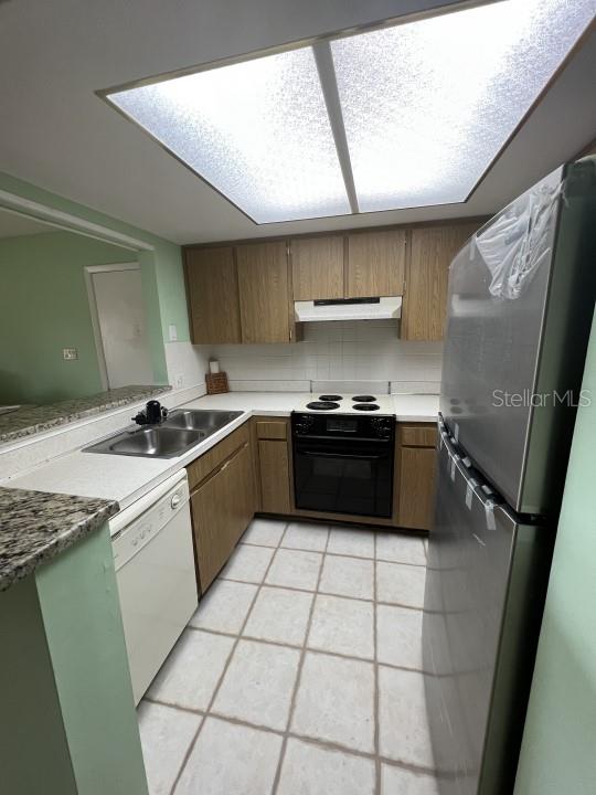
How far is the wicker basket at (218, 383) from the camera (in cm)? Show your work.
Endpoints: (205, 383), (228, 383)
Physical span ~ 21.2 cm
Span in pixels = 228 - 205 = 23 px
Focal length ~ 320 px
Distance from the camera = focal length * physical span / span in pixels = 320 * 21.2 / 23 = 295.0 cm
